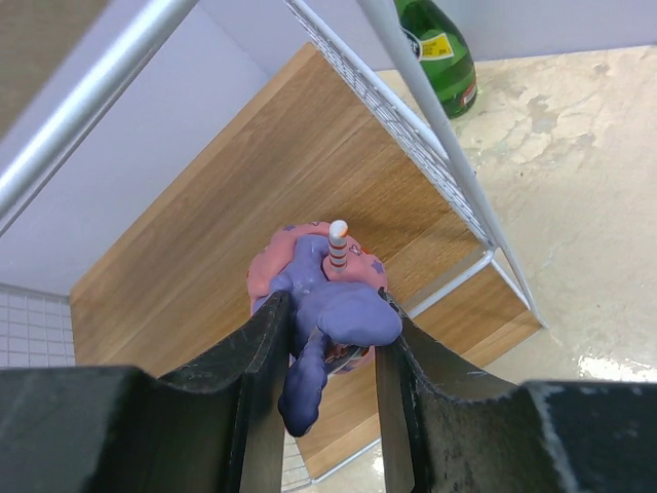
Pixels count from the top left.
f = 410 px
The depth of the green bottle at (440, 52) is 40 centimeters.
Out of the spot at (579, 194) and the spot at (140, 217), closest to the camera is the spot at (140, 217).
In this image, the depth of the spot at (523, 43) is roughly 45 centimeters.
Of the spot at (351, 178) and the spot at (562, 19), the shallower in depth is the spot at (351, 178).
